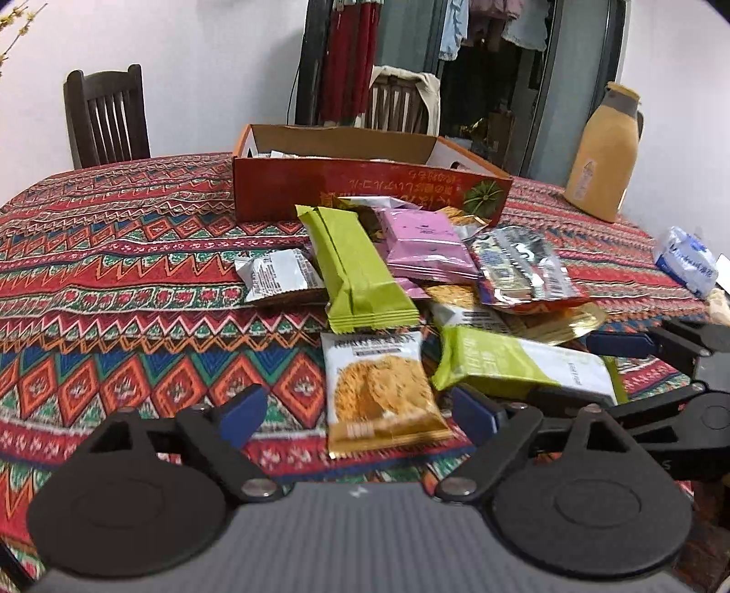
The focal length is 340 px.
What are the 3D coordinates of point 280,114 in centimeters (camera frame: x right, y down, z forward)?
(-42.3, -101.7, 158.9)

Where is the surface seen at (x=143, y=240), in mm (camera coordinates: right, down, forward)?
(-210, -63, 280)

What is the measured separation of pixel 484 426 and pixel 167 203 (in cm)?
39.2

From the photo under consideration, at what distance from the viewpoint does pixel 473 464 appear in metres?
0.066

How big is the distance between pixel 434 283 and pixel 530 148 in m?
2.417

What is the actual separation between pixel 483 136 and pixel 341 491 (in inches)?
162.09

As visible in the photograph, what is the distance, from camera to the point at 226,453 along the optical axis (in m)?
0.069

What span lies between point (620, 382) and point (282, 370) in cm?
22.9

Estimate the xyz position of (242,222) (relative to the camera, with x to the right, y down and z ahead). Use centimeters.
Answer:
(-12.0, -8.4, 32.8)

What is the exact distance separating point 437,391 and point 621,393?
137 mm

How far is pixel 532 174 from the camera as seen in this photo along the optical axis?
2.188 meters

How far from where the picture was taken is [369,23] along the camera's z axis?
1.045 meters

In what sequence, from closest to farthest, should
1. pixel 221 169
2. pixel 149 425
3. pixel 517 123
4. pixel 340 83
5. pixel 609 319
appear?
pixel 149 425, pixel 609 319, pixel 221 169, pixel 340 83, pixel 517 123

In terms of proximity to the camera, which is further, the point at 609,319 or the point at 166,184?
the point at 166,184

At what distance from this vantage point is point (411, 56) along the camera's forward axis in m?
1.572

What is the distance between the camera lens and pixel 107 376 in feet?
0.521

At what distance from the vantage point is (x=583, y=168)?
0.562 meters

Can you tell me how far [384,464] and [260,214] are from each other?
0.269m

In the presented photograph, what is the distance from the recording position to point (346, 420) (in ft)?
0.536

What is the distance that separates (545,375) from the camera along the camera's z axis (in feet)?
0.593

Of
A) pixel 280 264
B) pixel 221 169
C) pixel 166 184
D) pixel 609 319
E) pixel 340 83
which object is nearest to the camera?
pixel 280 264

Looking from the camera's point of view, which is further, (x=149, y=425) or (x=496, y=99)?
(x=496, y=99)

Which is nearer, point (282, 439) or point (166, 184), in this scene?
point (282, 439)
